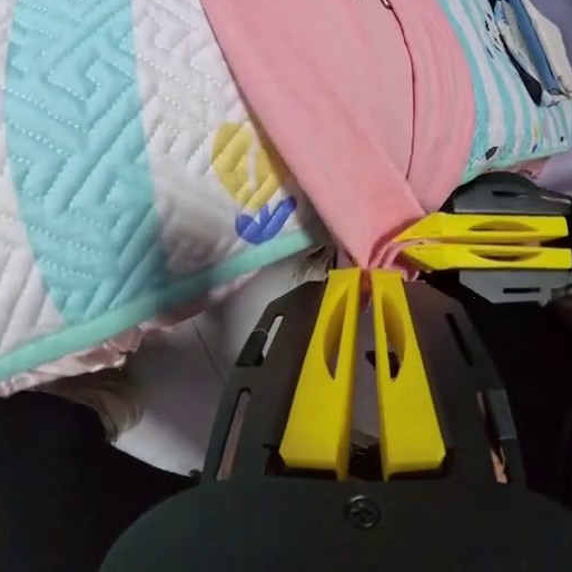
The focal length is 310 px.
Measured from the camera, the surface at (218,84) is 18.9cm away.
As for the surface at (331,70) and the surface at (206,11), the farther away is the surface at (331,70).
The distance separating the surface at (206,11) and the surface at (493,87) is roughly 55.5cm.
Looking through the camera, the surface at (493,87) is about 43.6cm away.
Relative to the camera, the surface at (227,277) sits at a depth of 26.4cm.
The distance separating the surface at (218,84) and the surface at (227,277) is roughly 14.7cm.
